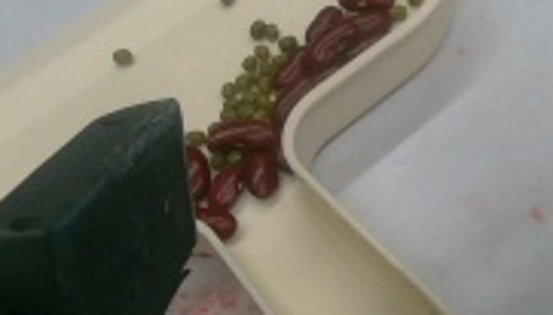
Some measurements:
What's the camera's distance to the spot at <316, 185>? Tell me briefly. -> Looks like 0.156 metres.
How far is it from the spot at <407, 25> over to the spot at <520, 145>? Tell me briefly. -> The distance is about 0.040 metres.
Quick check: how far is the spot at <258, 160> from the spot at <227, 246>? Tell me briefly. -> approx 0.023 metres
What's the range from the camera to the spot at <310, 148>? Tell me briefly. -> Maybe 0.166 metres.
